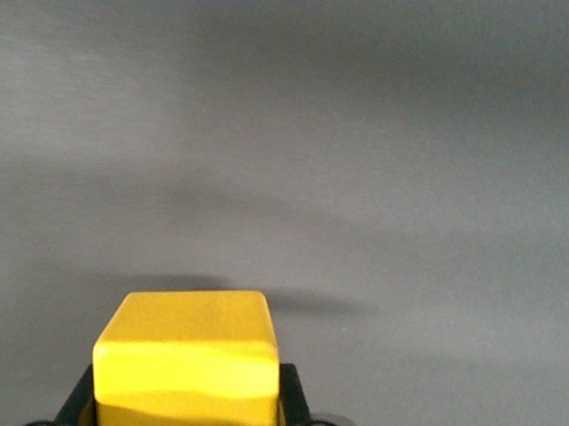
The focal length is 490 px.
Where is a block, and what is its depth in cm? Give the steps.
Location: (185, 393)
Opposite edges: (95, 399), (280, 399)
Apparent span = 280 - 95 = 185 px
Physical span ~ 4.8 cm
Depth = focal length * physical span / apparent span = 490 * 4.8 / 185 = 12.7 cm
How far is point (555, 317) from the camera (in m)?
0.212
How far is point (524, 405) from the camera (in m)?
0.219
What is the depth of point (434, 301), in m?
0.210
